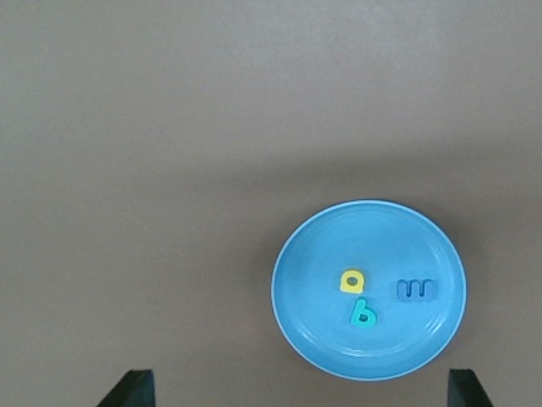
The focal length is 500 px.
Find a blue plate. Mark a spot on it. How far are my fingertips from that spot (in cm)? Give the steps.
Where the fingertips would meet: pixel (302, 381), depth ≈ 16.4 cm
Blue plate: pixel (369, 277), depth ≈ 52.3 cm
Ahead = object depth - fingertip depth = 52.3 - 16.4 = 35.9 cm
Right of the fingertips ≈ 4.7 cm
Down from the fingertips ≈ 2.7 cm
Straight-line distance = √(ahead² + right² + down²) = √(35.9² + 4.7² + 2.7²) = 36.3 cm
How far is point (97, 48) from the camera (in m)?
0.487
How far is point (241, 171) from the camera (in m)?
0.509
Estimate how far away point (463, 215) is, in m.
0.511
